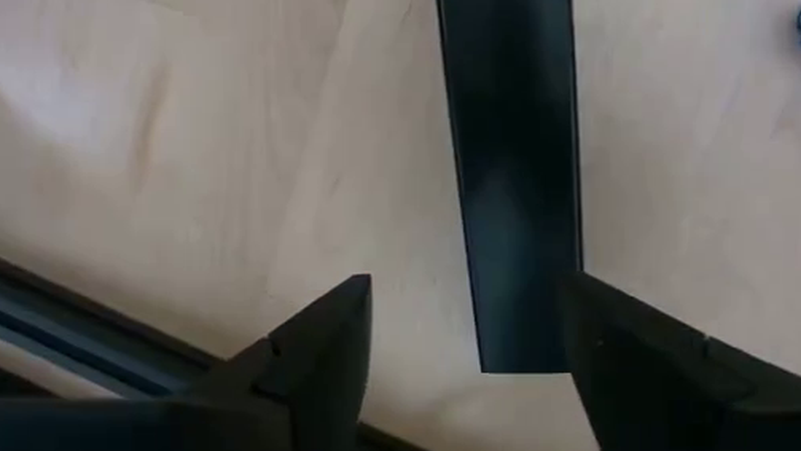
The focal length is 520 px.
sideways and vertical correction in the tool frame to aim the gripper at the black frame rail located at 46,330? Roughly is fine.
16 cm left, 6 cm down.
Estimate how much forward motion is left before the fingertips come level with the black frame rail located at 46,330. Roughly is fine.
Around 8 cm.
